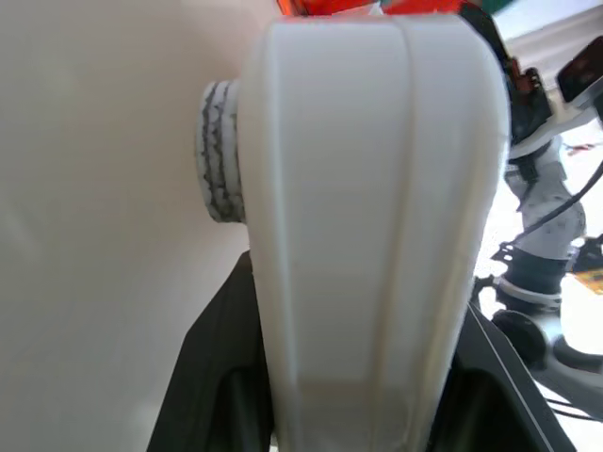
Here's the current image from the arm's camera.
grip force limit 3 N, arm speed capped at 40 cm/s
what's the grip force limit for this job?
3 N
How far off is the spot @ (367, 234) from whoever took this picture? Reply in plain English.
The camera is separated from the spot @ (367, 234) by 5.4 centimeters.
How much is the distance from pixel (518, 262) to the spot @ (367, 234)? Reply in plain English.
From pixel (518, 262) to the spot @ (367, 234) it is 36.9 centimeters.
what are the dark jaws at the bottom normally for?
gripping and holding objects
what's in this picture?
A white object with a ridged cap-like piece on its side sits between dark gripper jaws over a pale surface, with a grey and black robot arm in the background.
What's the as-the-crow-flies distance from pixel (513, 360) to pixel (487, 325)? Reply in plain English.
The Euclidean distance from pixel (513, 360) to pixel (487, 325) measures 0.7 centimeters.
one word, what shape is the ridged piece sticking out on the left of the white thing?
Round
